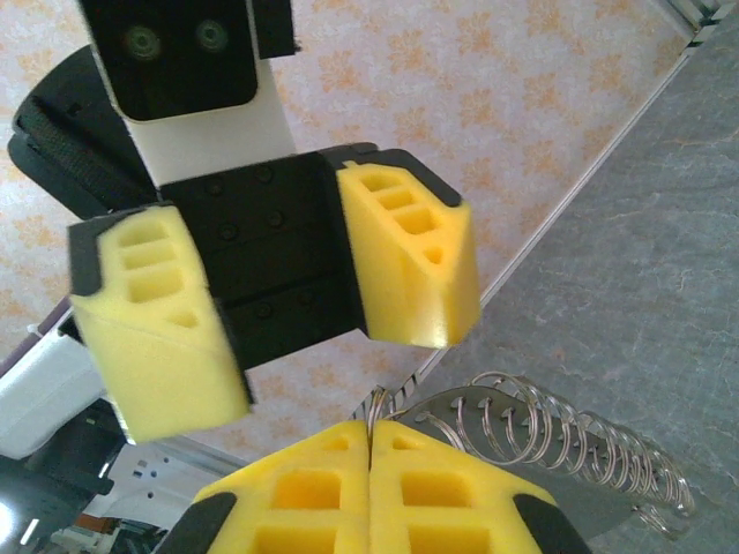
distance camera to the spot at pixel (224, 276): 6 inches
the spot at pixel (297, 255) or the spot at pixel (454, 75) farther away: The spot at pixel (454, 75)
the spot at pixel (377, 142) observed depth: 25 inches
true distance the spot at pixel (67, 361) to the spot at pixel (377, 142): 19 inches
